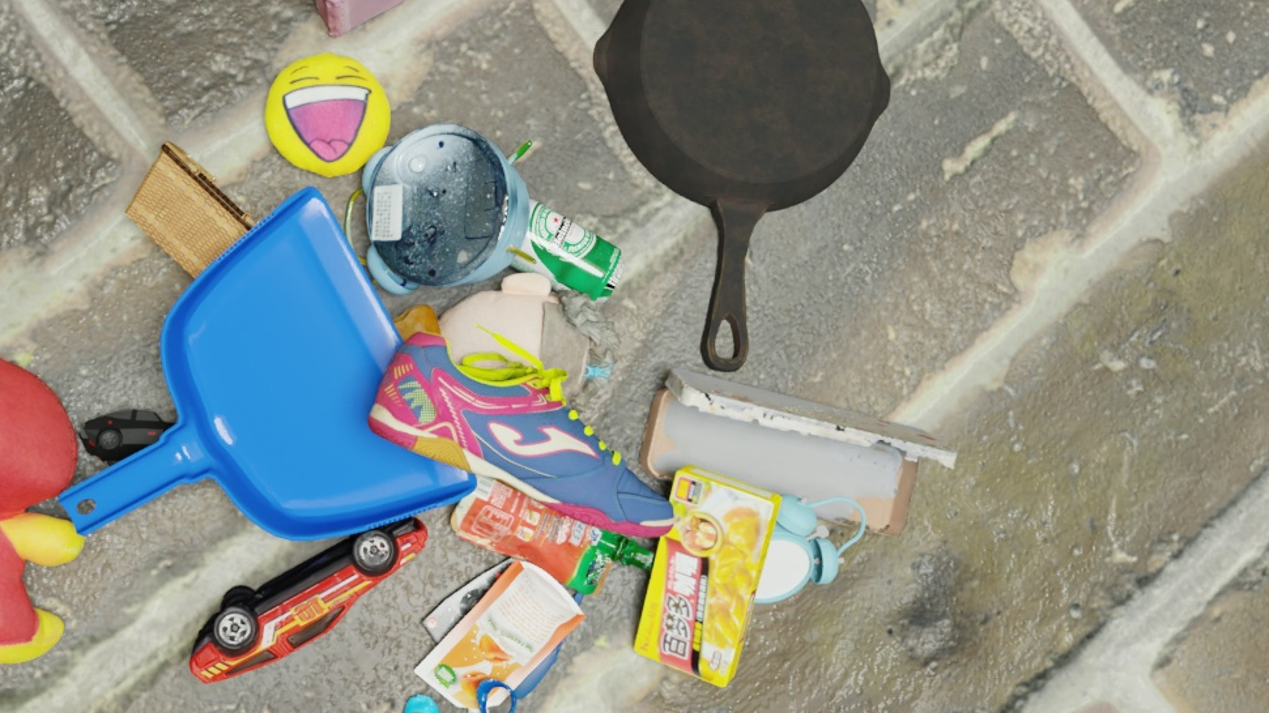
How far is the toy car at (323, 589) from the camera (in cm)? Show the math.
Edges: (193, 647), (425, 545)
Actual size ≈ 18.3 cm
Apparent size = √((425 - 193)² + (647 - 545)²) = 253 px
Focal length ≈ 1200 px
Depth = focal length · actual size / apparent size = 1200 · 18.3 / 253 = 86.8 cm
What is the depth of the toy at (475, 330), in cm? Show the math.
Edges: (410, 307), (610, 372)
Actual size ≈ 15.7 cm
Apparent size = √((610 - 410)² + (372 - 307)²) = 210 px
Depth = focal length · actual size / apparent size = 1200 · 15.7 / 210 = 89.7 cm
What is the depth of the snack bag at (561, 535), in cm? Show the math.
Edges: (469, 494), (646, 569)
Actual size ≈ 14.5 cm
Apparent size = √((646 - 469)² + (569 - 494)²) = 192 px
Depth = focal length · actual size / apparent size = 1200 · 14.5 / 192 = 90.6 cm
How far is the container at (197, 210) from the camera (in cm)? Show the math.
Edges: (162, 144), (250, 229)
Actual size ≈ 9.1 cm
Apparent size = √((250 - 162)² + (229 - 144)²) = 122 px
Depth = focal length · actual size / apparent size = 1200 · 9.1 / 122 = 89.5 cm
